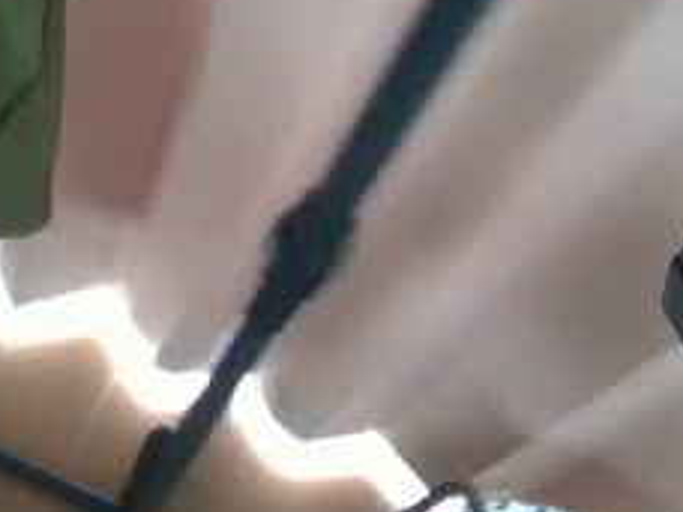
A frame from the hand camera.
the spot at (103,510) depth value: 104.0 centimetres
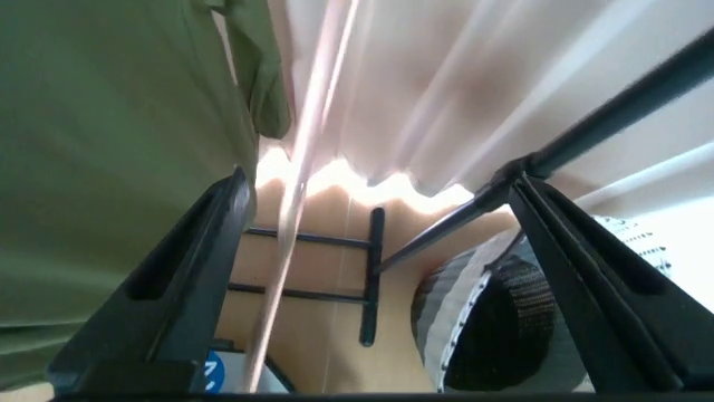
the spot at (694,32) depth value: 46.0 centimetres
